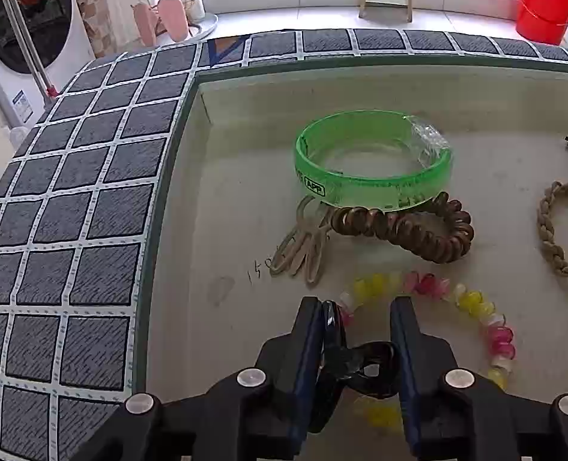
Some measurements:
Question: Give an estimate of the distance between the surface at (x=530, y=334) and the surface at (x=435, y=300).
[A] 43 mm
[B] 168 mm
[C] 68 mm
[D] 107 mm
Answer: A

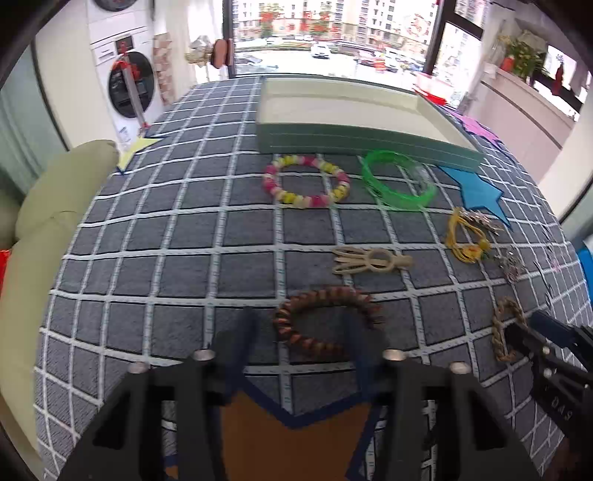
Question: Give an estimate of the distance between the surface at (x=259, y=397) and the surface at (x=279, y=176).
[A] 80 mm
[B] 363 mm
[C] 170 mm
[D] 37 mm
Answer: C

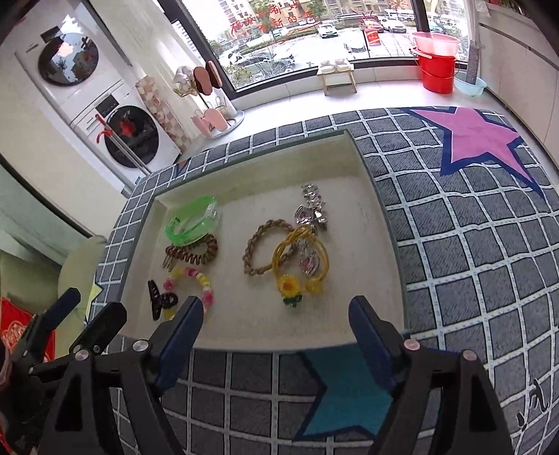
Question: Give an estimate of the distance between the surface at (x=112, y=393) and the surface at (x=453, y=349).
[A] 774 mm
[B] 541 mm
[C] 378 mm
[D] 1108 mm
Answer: C

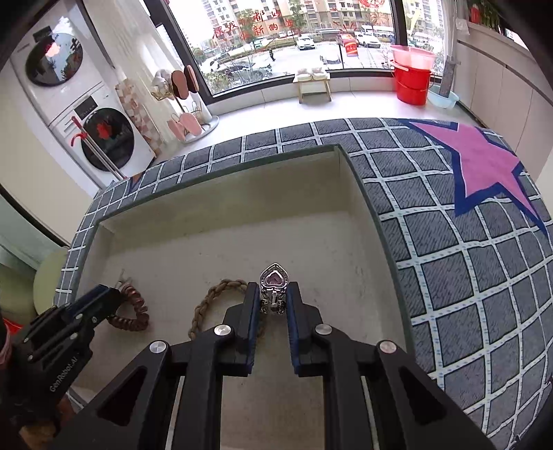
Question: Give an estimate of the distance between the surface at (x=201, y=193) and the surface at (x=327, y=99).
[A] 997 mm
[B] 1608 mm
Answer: B

